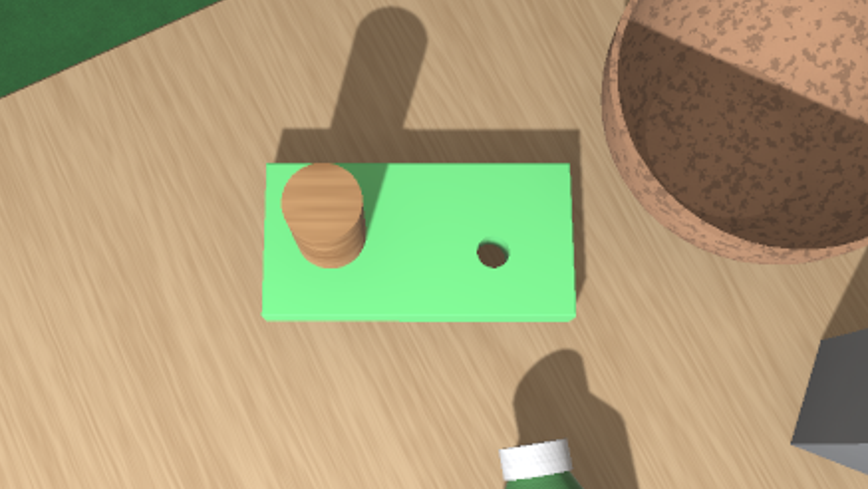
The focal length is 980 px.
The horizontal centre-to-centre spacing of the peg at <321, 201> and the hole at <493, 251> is 7.6 cm.
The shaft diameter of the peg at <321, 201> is 3.3 cm.
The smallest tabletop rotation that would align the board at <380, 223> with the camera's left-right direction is 0 degrees.
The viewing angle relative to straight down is 12 degrees.
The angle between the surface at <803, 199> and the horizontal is 45 degrees.
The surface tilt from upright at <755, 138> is 90 degrees.
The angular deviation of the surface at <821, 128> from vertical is 45 degrees.
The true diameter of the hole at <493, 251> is 1.5 cm.
